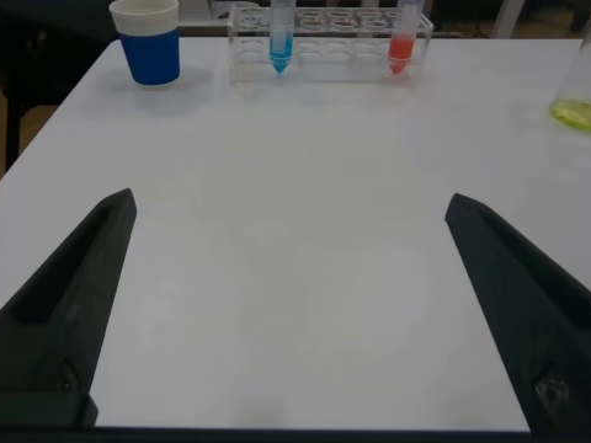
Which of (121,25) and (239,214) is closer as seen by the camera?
(239,214)

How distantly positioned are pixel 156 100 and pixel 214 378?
35.1cm

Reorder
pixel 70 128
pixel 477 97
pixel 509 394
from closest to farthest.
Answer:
1. pixel 509 394
2. pixel 70 128
3. pixel 477 97

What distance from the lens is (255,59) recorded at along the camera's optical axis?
0.494 meters

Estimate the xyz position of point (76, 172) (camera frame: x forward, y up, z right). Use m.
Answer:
(0.351, 0.045, -0.204)

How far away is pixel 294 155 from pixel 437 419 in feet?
0.831

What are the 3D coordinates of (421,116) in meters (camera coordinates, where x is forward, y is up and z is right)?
(0.463, 0.119, 0.141)

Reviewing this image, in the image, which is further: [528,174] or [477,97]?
[477,97]

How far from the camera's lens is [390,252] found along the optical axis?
30.7 centimetres

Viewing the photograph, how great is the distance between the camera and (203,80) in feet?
1.640

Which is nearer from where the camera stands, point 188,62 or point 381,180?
point 381,180

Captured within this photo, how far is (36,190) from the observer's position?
0.331 metres

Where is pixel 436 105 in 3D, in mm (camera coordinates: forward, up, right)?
(485, 137, 165)

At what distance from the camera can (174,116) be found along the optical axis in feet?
1.427

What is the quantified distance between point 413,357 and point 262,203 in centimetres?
16.6

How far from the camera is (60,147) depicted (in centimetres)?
37.9

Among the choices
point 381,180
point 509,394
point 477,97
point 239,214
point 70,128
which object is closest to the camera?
point 509,394

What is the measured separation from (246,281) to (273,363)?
0.063 metres

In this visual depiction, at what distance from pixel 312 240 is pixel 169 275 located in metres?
0.110

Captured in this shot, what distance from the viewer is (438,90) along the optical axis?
1.683ft

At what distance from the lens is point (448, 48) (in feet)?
2.014

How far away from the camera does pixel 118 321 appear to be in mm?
246
